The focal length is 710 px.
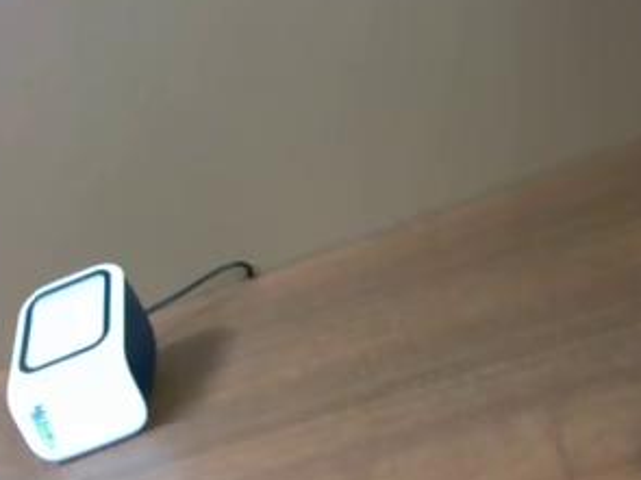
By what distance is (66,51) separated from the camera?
56.6 cm

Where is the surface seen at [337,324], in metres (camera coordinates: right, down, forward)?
(0.013, 0.062, 0.518)

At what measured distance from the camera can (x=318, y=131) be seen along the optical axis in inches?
23.48

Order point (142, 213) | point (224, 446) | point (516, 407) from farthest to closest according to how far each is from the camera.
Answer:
point (142, 213)
point (224, 446)
point (516, 407)

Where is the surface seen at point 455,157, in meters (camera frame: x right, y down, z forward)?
(0.117, -0.071, 0.609)

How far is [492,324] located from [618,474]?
14.8 centimetres

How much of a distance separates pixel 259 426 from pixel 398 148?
27.4 cm

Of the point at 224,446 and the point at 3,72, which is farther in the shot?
the point at 3,72

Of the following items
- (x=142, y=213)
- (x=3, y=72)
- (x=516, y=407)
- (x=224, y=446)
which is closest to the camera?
(x=516, y=407)

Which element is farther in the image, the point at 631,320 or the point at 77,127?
the point at 77,127

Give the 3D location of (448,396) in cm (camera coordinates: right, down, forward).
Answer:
(7.4, 9.0, 40.1)

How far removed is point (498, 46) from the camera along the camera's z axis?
57.0cm

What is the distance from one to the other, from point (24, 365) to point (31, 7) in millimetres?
274

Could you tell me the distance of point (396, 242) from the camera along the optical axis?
0.604 metres

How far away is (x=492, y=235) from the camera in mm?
547

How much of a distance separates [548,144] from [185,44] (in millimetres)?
315

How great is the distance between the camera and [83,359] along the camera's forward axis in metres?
0.480

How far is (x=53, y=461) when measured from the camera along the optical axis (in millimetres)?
501

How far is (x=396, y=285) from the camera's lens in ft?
1.766

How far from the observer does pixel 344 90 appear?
58.3 cm

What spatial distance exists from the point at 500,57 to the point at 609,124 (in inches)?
4.52

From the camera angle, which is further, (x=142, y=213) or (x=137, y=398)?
(x=142, y=213)

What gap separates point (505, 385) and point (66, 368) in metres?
0.290
